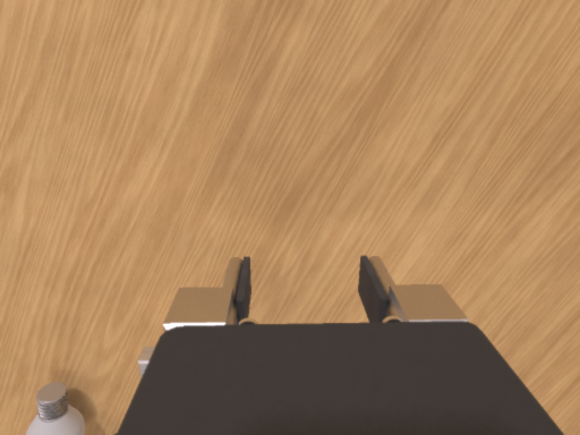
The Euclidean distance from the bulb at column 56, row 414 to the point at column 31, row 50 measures 176 mm.
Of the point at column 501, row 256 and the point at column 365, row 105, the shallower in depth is the point at column 365, row 105.
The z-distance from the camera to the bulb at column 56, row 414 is 196 mm.
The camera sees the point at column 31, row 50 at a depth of 149 mm.
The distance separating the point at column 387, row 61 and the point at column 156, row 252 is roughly 140 mm.
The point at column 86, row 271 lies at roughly 188 mm from the camera.
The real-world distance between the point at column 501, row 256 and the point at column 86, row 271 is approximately 220 mm.
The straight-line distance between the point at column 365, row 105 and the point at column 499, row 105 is 64 mm.
